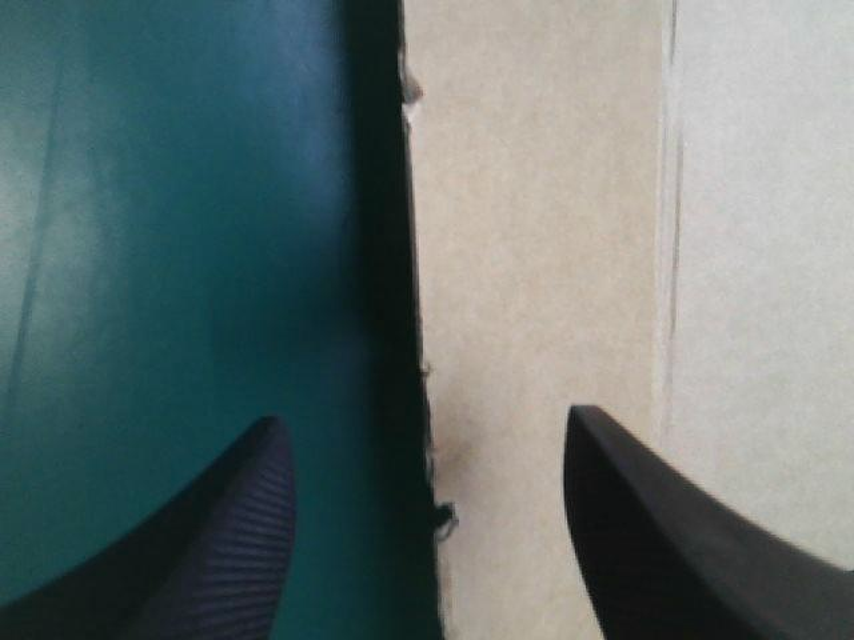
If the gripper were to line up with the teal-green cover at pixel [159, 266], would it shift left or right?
left

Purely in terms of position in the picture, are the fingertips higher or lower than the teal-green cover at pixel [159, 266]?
lower

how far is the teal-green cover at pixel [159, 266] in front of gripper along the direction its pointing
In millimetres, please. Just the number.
59

